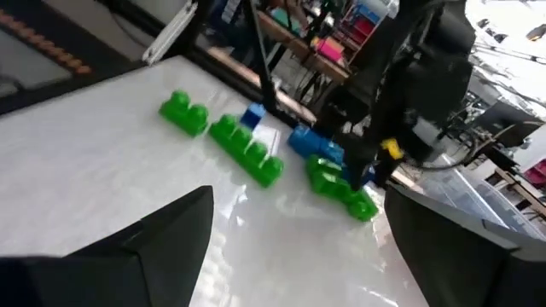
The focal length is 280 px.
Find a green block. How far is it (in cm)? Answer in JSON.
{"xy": [232, 135], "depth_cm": 41.4}
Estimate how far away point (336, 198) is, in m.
0.487
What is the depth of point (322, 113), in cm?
61.1
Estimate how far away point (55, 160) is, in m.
0.251
